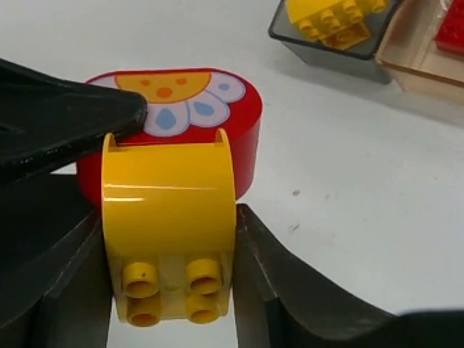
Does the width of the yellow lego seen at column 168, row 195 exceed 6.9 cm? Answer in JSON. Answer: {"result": false}
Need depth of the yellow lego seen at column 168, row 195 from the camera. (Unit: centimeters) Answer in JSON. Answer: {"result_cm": 12.5}
